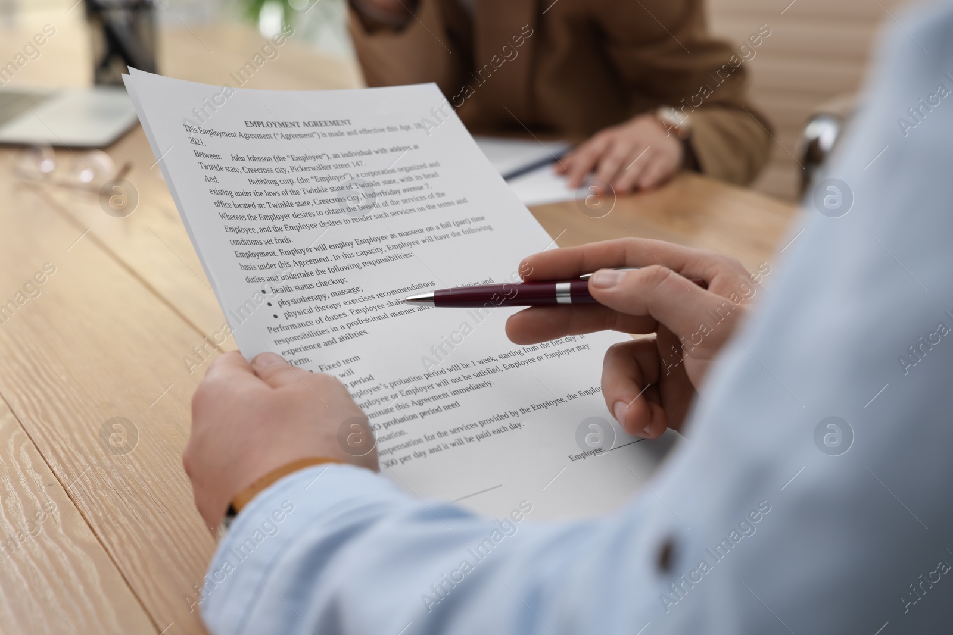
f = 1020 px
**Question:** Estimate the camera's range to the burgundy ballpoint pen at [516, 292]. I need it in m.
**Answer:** The camera is 0.428 m from the burgundy ballpoint pen at [516, 292].

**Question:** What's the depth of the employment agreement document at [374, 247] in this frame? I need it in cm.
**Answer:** Roughly 44.3 cm from the viewpoint.

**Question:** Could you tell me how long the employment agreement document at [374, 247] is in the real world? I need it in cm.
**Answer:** My estimate is 26.4 cm.

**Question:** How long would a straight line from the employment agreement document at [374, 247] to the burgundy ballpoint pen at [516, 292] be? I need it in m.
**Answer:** Somewhere around 0.066 m.

